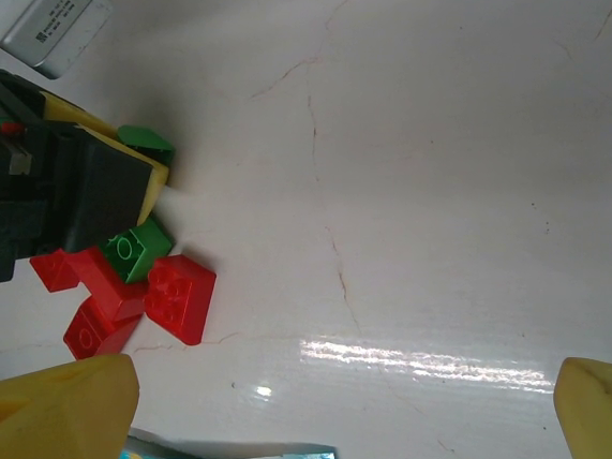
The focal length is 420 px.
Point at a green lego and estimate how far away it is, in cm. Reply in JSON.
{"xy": [132, 252], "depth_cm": 24.5}
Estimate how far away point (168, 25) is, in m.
0.248
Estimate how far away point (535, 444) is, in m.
0.172
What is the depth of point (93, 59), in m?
0.282
